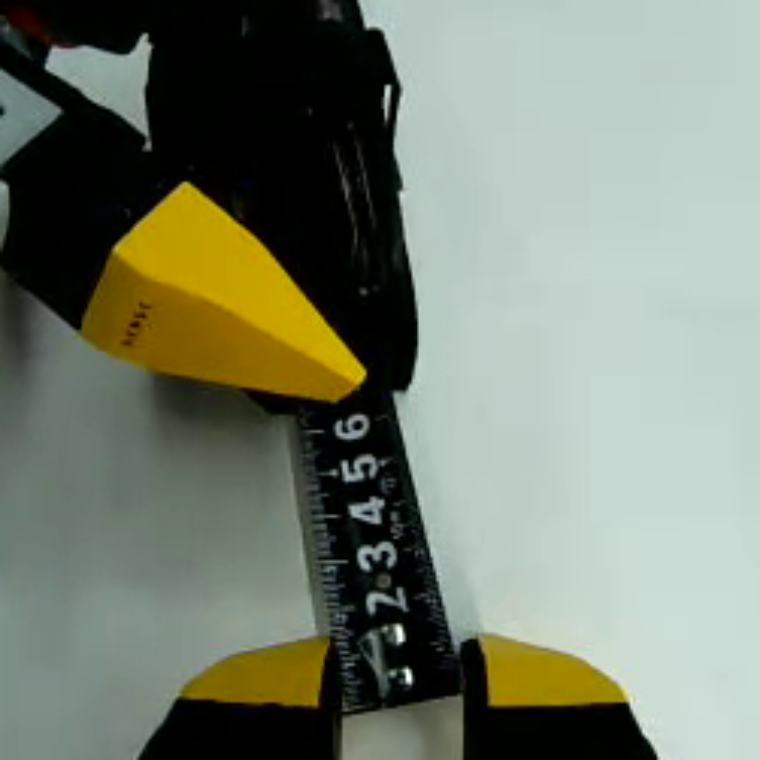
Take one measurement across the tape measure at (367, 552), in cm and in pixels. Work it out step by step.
Real size ≈ 2.2 cm
Edges: (313, 565), (425, 539)
Size in pixels = √((425 − 313)² + (565 − 539)²) = 115 px
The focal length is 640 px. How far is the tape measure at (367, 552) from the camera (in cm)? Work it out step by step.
Distance = focal length × real size / size in pixels = 640 × 2.2 / 115 = 12.2 cm
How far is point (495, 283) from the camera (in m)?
0.173
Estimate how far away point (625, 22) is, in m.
0.234
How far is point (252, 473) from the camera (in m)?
0.151
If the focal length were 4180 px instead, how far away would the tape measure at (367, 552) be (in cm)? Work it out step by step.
Distance = focal length × real size / size in pixels = 4180 × 2.2 / 115 = 80.0 cm
